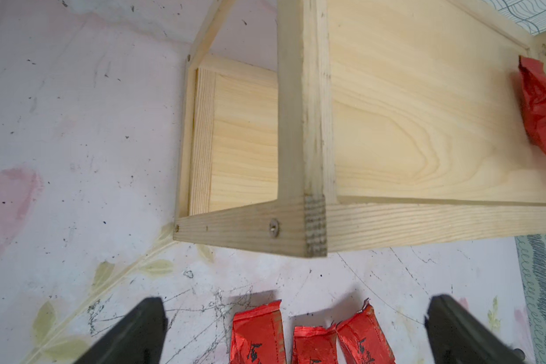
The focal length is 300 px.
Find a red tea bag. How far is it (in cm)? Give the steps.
Position in the image: (256, 356)
Edge pixels: (230, 360), (285, 357)
Size in the image = sqrt((285 - 230)^2 + (360 - 357)^2) = 55 px
Actual size ≈ 5.4 cm
Distance = focal length * actual size / size in the image = 300 * 5.4 / 55 = 29.5 cm
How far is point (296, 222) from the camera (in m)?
0.100
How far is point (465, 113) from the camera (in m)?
0.204
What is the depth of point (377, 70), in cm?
16.3
